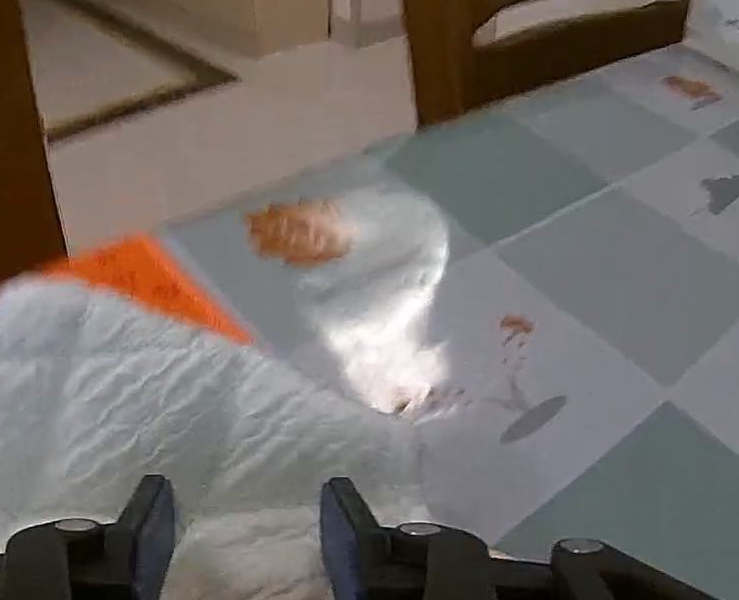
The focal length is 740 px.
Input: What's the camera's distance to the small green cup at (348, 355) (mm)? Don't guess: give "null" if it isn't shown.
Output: null
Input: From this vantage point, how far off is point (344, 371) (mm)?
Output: 278 millimetres
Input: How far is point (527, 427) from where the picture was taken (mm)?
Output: 260 millimetres
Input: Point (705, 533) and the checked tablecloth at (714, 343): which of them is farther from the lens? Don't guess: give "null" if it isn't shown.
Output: the checked tablecloth at (714, 343)
